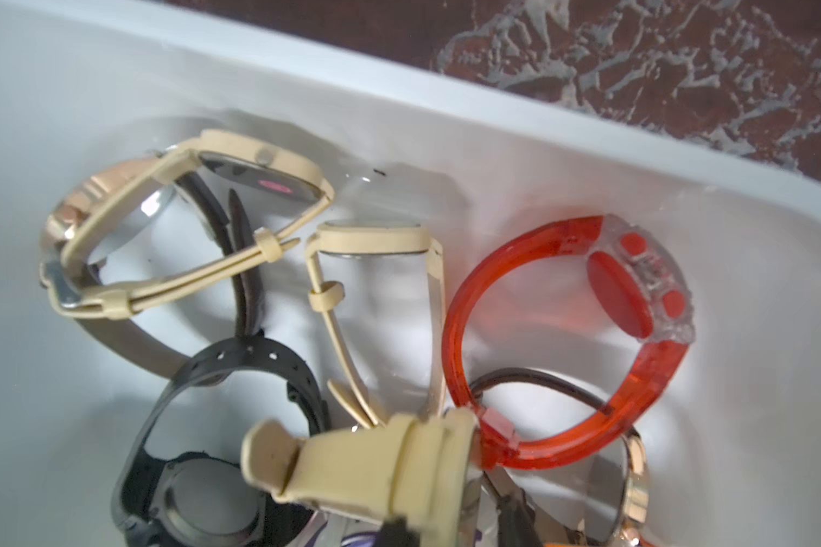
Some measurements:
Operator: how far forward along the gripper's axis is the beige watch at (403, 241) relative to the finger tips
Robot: 0.038 metres
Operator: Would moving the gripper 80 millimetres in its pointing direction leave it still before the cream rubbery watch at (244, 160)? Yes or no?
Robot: No
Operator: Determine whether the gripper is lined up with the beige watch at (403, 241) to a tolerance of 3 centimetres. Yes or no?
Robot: No
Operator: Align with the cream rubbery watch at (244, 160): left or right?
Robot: Left
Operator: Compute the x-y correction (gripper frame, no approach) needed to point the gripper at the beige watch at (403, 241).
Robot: Left 0.015 metres; up 0.057 metres
